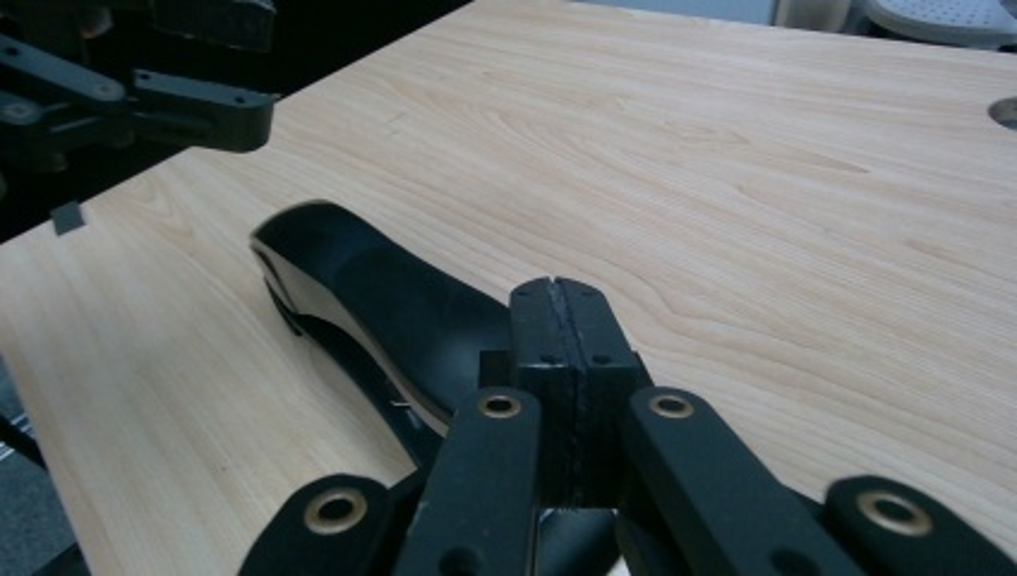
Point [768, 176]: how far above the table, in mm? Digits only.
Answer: 0
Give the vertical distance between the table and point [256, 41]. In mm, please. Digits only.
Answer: 136
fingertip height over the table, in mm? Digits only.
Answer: 118
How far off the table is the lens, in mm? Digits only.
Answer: 203
